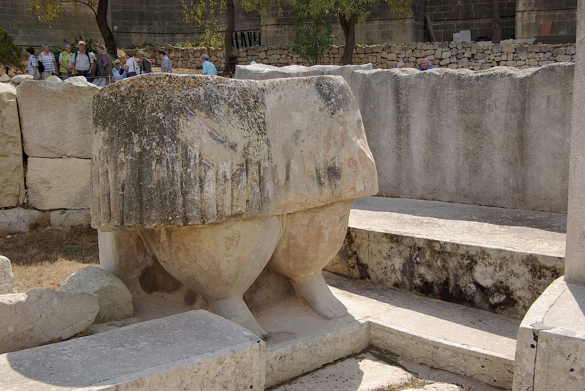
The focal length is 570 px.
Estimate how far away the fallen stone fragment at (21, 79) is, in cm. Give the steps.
Edge pixels: (10, 82), (31, 75)
Real span ≈ 26.3 cm
Span in the image = √((31 - 10)² + (82 - 75)²) = 22 px
Distance from the camera = focal length · real span / span in the image = 570 · 26.3 / 22 = 681.4 cm
